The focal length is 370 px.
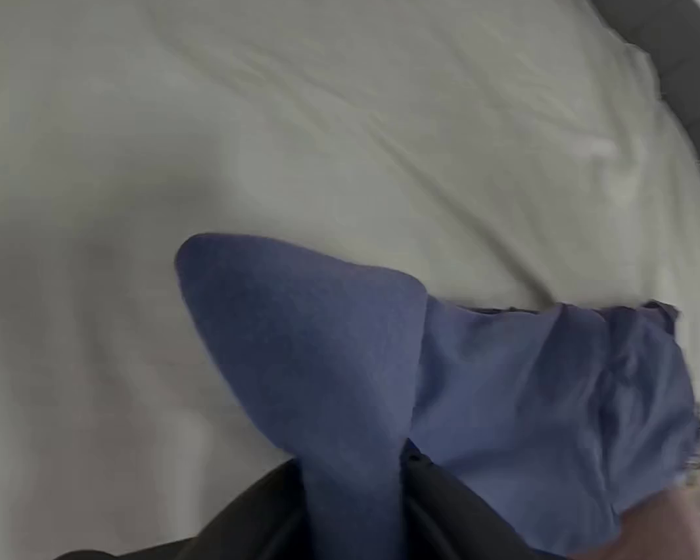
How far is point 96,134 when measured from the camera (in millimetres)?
140

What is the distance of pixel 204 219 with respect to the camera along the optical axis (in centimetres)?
15.4

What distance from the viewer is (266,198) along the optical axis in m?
0.169

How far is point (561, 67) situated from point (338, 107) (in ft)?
1.299

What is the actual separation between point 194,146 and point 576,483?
0.990 feet

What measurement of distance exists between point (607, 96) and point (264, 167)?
566 millimetres

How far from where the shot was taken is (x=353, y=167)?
0.639ft

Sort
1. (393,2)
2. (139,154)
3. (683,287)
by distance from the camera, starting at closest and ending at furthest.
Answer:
(139,154), (393,2), (683,287)

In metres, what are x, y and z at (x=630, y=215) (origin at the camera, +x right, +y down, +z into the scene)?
(0.319, -0.074, 0.343)

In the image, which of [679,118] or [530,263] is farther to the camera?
[679,118]

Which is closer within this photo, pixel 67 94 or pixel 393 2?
pixel 67 94

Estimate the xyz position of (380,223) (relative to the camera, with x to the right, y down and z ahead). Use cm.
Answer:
(1.6, -2.9, 19.2)

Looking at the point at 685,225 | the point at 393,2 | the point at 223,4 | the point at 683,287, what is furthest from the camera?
the point at 685,225

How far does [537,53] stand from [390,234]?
38.2cm

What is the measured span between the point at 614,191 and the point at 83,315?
0.471 m

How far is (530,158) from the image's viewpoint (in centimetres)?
27.9

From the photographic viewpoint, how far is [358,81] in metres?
0.216

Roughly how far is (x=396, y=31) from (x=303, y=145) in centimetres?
15.7

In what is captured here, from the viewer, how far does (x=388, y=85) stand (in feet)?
0.746

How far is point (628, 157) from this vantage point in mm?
391

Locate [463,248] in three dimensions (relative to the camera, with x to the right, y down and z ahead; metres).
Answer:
(0.067, -0.019, 0.213)

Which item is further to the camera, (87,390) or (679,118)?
(679,118)

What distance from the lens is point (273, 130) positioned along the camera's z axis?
0.180 metres
